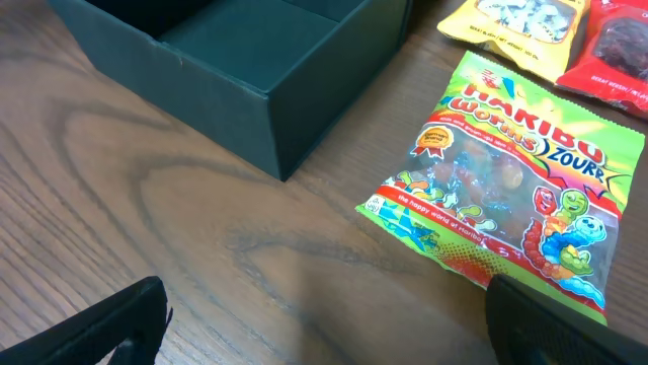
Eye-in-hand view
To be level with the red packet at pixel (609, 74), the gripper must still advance 18.8 cm.
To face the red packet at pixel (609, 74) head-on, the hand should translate 21.7 cm to the right and 4.2 cm up.
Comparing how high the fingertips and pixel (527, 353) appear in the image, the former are higher.
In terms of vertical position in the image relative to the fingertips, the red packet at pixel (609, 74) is further up.
